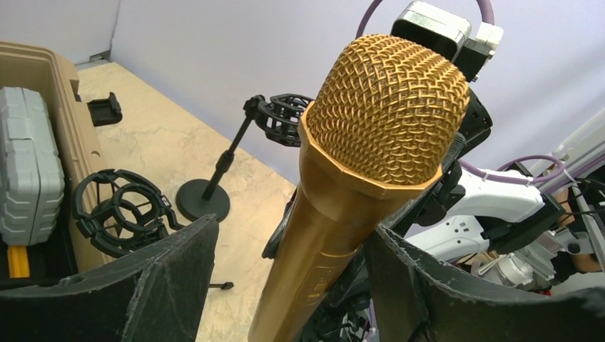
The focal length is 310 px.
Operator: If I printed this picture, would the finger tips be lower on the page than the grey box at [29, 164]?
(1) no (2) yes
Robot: (2) yes
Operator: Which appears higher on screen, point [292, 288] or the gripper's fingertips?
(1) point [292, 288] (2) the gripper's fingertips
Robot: (2) the gripper's fingertips
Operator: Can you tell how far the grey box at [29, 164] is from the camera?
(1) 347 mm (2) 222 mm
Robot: (1) 347 mm
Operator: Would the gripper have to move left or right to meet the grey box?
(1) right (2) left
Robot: (2) left
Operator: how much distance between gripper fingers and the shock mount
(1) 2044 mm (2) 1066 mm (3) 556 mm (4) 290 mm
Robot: (4) 290 mm
